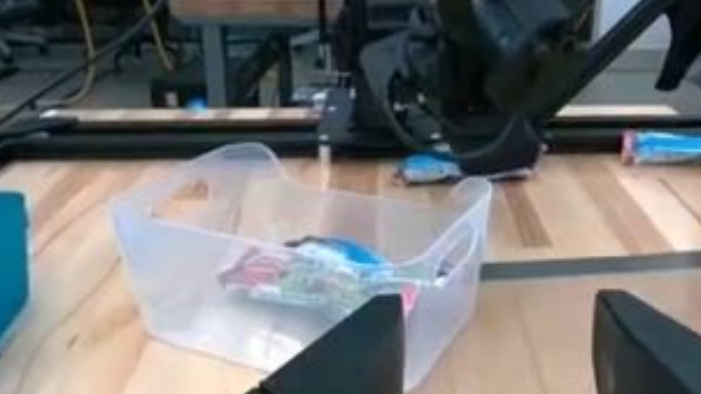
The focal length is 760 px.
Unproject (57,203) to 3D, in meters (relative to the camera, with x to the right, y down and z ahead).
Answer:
(-0.245, 0.006, 0.667)

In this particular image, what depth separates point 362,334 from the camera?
89 mm

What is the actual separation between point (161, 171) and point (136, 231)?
323 mm

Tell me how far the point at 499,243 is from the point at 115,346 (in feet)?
0.902

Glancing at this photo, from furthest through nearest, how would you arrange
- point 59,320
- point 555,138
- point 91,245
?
point 555,138 > point 91,245 > point 59,320

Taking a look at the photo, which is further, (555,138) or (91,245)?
(555,138)

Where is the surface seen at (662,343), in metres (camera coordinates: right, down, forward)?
(0.036, 0.017, 0.083)

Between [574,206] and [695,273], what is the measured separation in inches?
5.43

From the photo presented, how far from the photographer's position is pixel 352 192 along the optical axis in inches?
26.26

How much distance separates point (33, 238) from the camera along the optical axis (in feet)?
1.974

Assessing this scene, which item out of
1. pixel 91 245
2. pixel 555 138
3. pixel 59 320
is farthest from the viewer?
pixel 555 138

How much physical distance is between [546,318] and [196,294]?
8.23 inches

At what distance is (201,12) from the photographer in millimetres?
1801

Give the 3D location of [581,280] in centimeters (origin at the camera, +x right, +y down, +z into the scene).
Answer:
(15.8, 5.7, 50.0)

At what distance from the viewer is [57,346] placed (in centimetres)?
45.6

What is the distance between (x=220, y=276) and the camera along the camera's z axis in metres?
0.401

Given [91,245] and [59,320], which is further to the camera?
[91,245]

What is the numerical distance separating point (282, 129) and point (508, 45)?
403 millimetres

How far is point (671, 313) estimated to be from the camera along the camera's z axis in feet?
1.495

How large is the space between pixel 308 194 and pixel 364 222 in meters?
0.054

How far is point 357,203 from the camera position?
60.6cm

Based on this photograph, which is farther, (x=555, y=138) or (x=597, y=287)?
(x=555, y=138)

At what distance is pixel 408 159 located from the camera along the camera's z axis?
689mm
